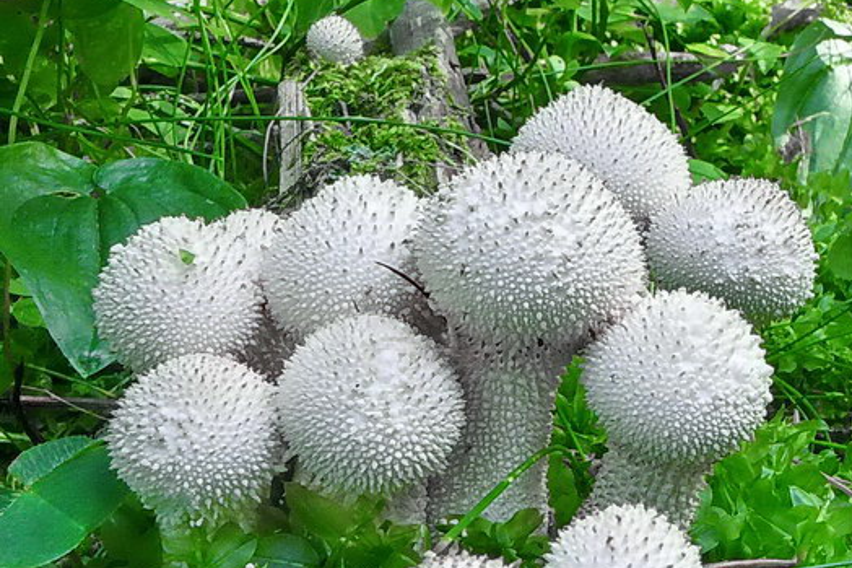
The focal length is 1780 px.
> Please tell me how long the tall puffball mushroom at (519,305) is. (in cm) Digits only.
5.6
